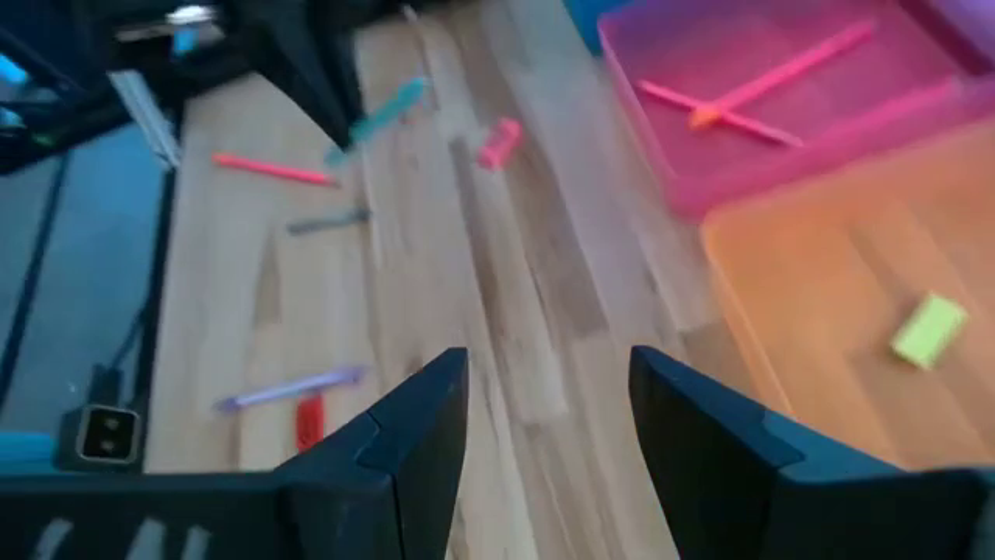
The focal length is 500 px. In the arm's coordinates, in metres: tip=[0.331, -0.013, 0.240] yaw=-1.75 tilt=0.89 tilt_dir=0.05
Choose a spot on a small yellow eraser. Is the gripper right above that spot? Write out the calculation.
Small yellow eraser: at (927, 333)
Spot straight below the gripper: (630, 488)
Offset right in the picture ≈ 0.189 m
Offset up in the picture ≈ 0.082 m
Picture right, in the arm's axes = (cos(yaw), sin(yaw)) = (cos(-1.75), sin(-1.75)) = (-0.178, -0.984)
Picture up, in the arm's axes = (-sin(yaw), cos(yaw)) = (0.984, -0.178)
Move = offset right * picture right + offset up * picture up = 0.189 * (-0.178, -0.984) + 0.082 * (0.984, -0.178) = (0.047, -0.201) m
New position = tip + move = (0.331, -0.013) + (0.047, -0.201) = (0.378, -0.214) m
Length of the move = sqrt(0.047^2 + (-0.201)^2) = 0.206 m
Lined up (within 0.02 m)? 0.206 >= 0.02, so no
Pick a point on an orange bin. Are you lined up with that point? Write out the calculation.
Orange bin: at (834, 251)
Spot straight below the gripper: (630, 488)
Offset right in the picture ≈ 0.157 m
Offset up in the picture ≈ 0.149 m
Picture right, in the arm's axes = (cos(yaw), sin(yaw)) = (cos(-1.75), sin(-1.75)) = (-0.178, -0.984)
Picture up, in the arm's axes = (-sin(yaw), cos(yaw)) = (0.984, -0.178)
Move = offset right * picture right + offset up * picture up = 0.157 * (-0.178, -0.984) + 0.149 * (0.984, -0.178) = (0.119, -0.181) m
New position = tip + move = (0.331, -0.013) + (0.119, -0.181) = (0.450, -0.194) m
Length of the move = sqrt(0.119^2 + (-0.181)^2) = 0.217 m
Lined up (within 0.02 m)? 0.217 >= 0.02, so no
